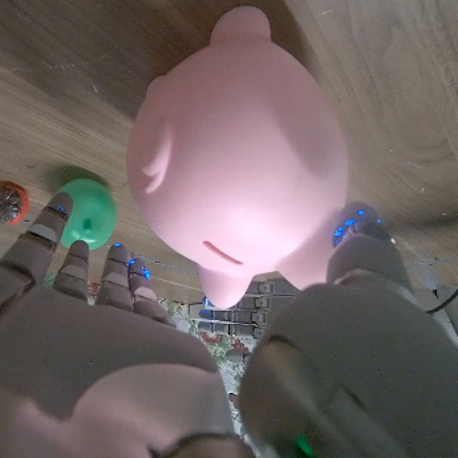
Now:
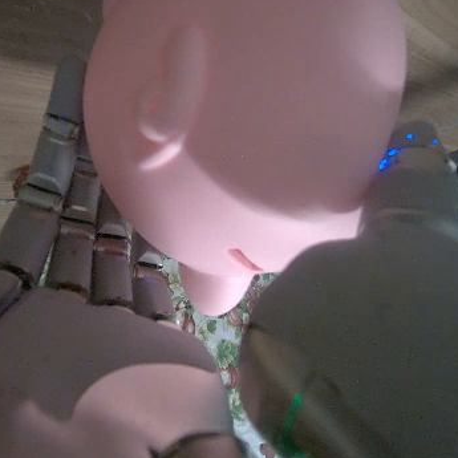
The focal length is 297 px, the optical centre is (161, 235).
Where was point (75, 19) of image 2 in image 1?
[85, 86]
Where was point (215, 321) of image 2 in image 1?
hidden
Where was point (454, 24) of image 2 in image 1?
[369, 189]
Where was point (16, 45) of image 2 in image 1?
[34, 87]
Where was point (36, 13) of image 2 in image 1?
[57, 72]
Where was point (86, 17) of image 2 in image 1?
[94, 88]
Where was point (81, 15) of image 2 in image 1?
[91, 85]
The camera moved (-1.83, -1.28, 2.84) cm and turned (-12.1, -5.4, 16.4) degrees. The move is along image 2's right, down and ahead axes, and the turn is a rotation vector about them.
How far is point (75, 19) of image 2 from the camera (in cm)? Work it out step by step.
Same point in image 1: (85, 86)
Lens distortion: small, but non-square pixels can throw off triangulation
Depth by eye ≈ 15.9 cm
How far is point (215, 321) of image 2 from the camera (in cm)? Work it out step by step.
Same point in image 1: hidden, so can't triangulate
Depth by eye ≈ 79.9 cm
